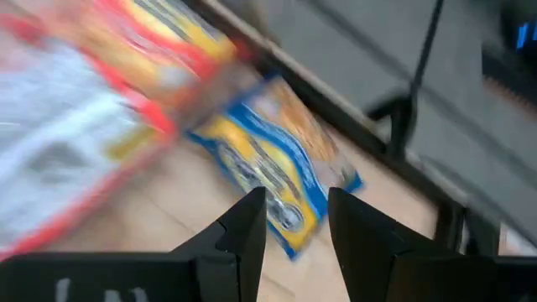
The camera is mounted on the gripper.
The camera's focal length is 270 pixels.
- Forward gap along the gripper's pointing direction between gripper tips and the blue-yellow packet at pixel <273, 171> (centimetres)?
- That'd be 10.1 centimetres.
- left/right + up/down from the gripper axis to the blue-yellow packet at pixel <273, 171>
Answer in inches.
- You'd move 0.4 inches left and 1.3 inches down.
